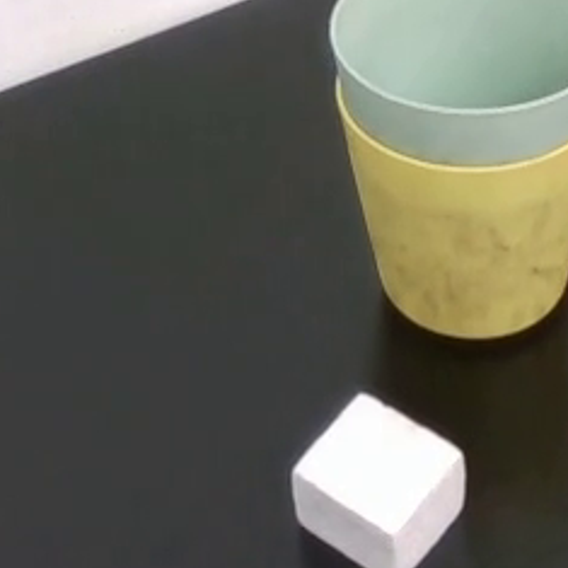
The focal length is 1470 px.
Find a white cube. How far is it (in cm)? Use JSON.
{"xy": [378, 484], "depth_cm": 40.4}
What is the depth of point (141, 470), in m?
0.453
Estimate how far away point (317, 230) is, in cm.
52.3
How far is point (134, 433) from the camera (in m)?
0.464
